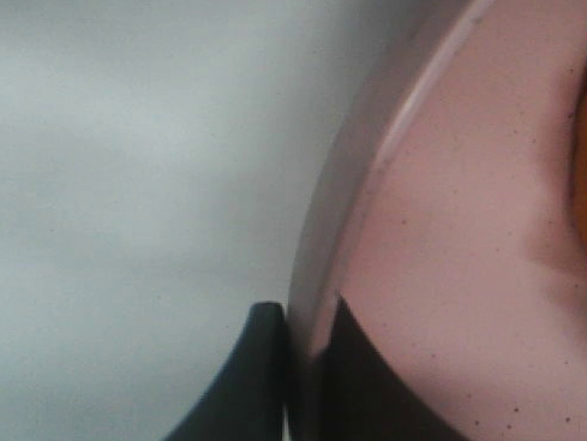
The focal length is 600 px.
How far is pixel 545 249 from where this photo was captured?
0.14m

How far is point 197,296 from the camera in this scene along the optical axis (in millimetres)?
209

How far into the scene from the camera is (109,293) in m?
0.20

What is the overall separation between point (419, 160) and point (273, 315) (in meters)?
0.04

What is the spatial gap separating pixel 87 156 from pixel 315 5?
86 mm

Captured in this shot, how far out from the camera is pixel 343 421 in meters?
0.08

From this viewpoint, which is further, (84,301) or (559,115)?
(84,301)

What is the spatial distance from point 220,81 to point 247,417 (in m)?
0.13

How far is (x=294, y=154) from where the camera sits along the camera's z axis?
206 mm

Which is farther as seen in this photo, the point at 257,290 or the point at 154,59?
the point at 257,290

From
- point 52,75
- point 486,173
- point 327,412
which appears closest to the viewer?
point 327,412

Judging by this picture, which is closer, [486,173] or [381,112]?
[381,112]

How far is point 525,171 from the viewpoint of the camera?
0.14 metres

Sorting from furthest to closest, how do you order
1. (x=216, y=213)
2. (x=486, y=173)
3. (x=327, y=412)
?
(x=216, y=213)
(x=486, y=173)
(x=327, y=412)

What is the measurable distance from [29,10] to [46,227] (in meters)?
0.06

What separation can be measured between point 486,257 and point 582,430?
56 millimetres

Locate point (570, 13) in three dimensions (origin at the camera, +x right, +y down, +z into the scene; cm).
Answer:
(5.7, -4.2, 12.3)

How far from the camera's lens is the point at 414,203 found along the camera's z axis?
0.411ft

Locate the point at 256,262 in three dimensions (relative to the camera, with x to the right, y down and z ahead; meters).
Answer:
(-0.013, 0.015, 0.214)

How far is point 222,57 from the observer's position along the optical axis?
0.609 ft

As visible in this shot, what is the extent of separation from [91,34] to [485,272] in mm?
124

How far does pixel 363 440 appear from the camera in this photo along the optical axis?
0.236 ft

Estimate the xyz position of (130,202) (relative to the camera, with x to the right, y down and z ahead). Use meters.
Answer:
(-0.052, -0.006, 0.189)
